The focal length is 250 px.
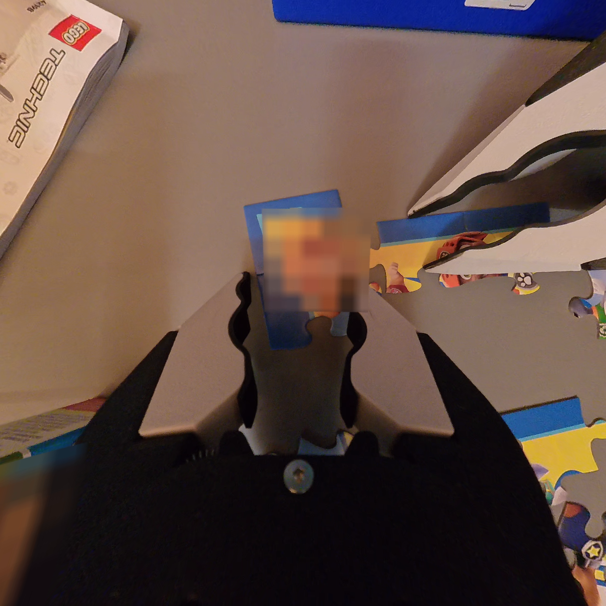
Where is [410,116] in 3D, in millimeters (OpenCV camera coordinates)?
(70, -120, 165)

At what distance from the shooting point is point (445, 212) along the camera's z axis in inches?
6.34

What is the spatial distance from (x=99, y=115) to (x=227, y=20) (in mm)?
101

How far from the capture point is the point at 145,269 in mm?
150

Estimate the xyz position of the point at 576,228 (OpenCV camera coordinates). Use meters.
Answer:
(0.113, -0.031, 0.105)

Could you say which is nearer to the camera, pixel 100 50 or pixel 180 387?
pixel 180 387

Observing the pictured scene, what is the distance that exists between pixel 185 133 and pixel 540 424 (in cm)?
28.1

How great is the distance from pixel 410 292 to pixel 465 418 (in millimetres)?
102

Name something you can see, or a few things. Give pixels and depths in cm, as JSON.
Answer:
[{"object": "grey table", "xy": [295, 115], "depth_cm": 16.1}, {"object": "colourful box", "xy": [39, 426], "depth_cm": 10.2}, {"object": "white booklet", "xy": [42, 98], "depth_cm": 14.4}]

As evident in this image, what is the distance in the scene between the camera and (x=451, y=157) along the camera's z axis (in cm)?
16.4

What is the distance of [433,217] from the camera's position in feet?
0.527

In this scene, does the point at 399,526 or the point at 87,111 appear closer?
the point at 399,526

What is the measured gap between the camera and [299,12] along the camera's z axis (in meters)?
0.157

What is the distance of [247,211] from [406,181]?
0.335 ft

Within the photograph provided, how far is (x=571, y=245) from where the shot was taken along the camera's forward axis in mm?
107

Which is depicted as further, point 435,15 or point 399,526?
point 435,15

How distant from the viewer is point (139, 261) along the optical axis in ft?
0.492

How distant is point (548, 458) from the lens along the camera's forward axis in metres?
0.154
